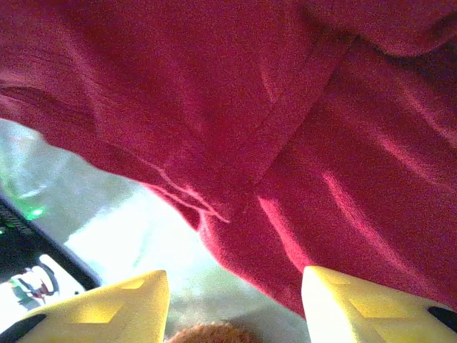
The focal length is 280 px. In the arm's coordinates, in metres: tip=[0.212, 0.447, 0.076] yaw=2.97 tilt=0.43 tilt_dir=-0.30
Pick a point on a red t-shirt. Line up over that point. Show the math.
Red t-shirt: at (293, 124)
Spot straight below the gripper: (275, 214)
Gap right in the picture ~ 0.006 m
Gap up in the picture ~ 0.044 m
Picture right, in the arm's axes = (cos(yaw), sin(yaw)) = (cos(2.97), sin(2.97)) = (-0.985, 0.171)
Picture up, in the arm's axes = (-sin(yaw), cos(yaw)) = (-0.171, -0.985)
Move = gap right * picture right + gap up * picture up = 0.006 * (-0.985, 0.171) + 0.044 * (-0.171, -0.985) = (-0.013, -0.042) m
Goal = tip + move = (0.212, 0.447) + (-0.013, -0.042) = (0.199, 0.405) m
Distance to move = sqrt((-0.013)**2 + (-0.042)**2) = 0.044 m
Already lined up (within 0.02 m)? 0.044 >= 0.02, so no
